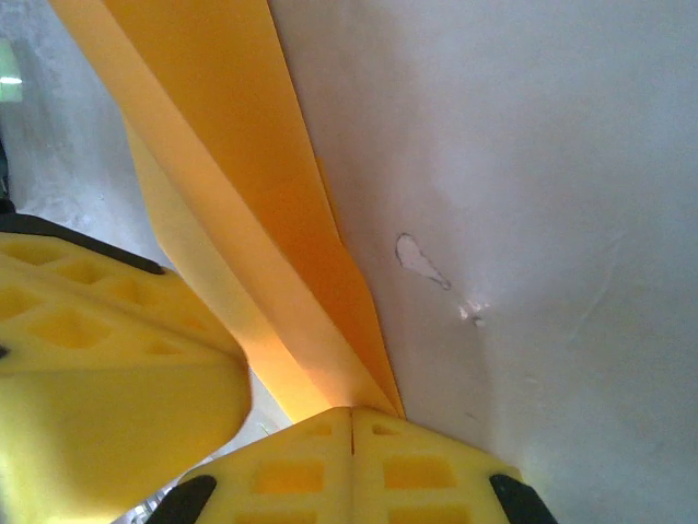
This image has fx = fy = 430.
What's the as-the-crow-flies distance from the spot at pixel (326, 367) to the spot at pixel (364, 424) (cm)? Digits only. -> 1.5
What's the depth to the spot at pixel (364, 424) (cm)? Digits only. -> 8.0
Depth reading at the spot at pixel (476, 283) (cm)? Digits only. -> 6.4
How far away does the spot at pixel (112, 100) sit from the point where this was shot (cm)? Digits only. -> 15.9
Of the spot at pixel (162, 241) and the spot at pixel (326, 367), which sits deeper in the scene? -> spot at pixel (162, 241)
dist the spot at pixel (476, 283) to the spot at pixel (112, 100) (cm)? Digits only. -> 15.6
